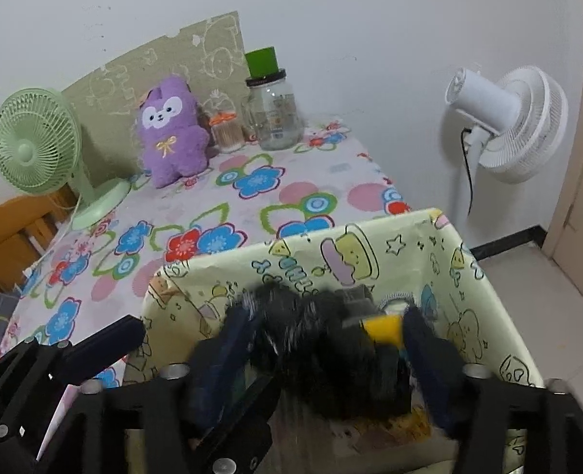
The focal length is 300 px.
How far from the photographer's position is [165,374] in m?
0.076

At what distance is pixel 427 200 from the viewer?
0.828m

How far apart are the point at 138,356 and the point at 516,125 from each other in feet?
2.301

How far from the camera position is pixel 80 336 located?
29.9cm

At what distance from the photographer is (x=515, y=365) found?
0.092m

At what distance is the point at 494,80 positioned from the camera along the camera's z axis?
583 mm

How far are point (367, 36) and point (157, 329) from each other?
0.660 m

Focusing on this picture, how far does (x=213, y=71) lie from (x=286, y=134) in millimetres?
239

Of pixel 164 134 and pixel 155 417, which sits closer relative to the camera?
pixel 155 417

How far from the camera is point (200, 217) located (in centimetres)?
42.5

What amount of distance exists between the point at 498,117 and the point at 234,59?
22.48 inches

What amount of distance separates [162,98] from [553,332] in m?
1.416

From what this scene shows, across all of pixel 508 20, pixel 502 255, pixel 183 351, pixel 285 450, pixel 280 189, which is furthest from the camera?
pixel 502 255

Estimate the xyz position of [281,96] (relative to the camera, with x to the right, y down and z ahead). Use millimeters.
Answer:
(-21, -244, 479)

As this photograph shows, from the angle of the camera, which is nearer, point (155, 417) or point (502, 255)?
point (155, 417)

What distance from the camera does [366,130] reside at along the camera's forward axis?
67.3 centimetres

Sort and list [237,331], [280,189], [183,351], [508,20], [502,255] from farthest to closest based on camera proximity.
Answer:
[502,255], [508,20], [280,189], [183,351], [237,331]

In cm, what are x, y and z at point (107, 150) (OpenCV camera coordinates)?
(-46.4, -21.3, 62.0)

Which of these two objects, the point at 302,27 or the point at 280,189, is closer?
the point at 280,189

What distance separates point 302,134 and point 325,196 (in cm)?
22.7

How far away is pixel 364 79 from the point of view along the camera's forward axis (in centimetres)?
59.4

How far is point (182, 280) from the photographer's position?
0.193 metres

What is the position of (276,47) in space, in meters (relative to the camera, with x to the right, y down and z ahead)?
(-0.042, -0.398, 0.538)
